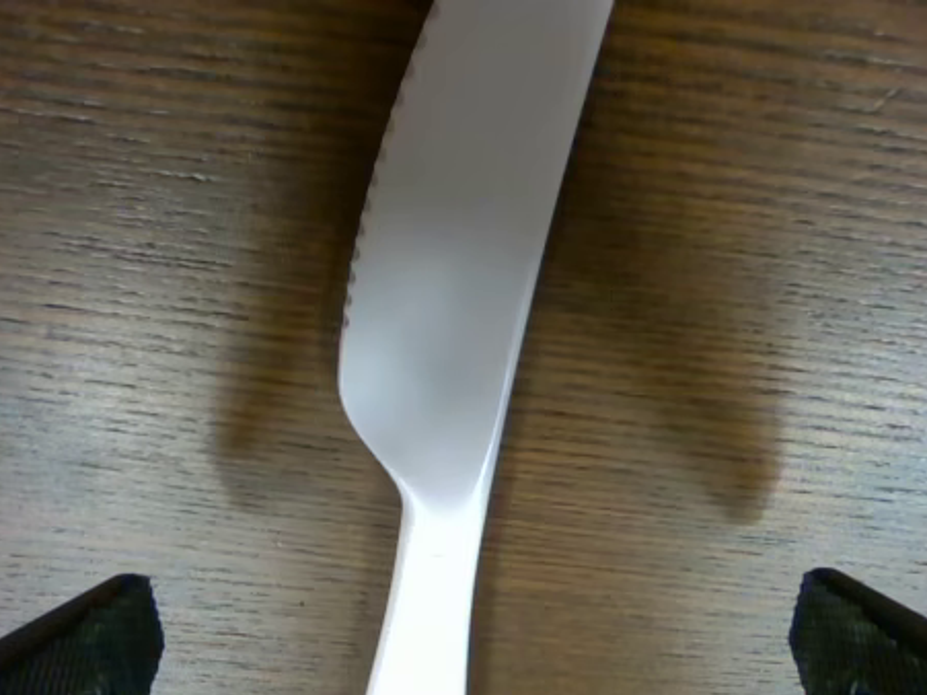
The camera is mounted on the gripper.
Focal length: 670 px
Where does the pale plastic knife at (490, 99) sit relative to the end effector, in its frame, along all three axes? Roughly is fine. Answer: right 0 centimeters, up 7 centimeters and forward 0 centimeters
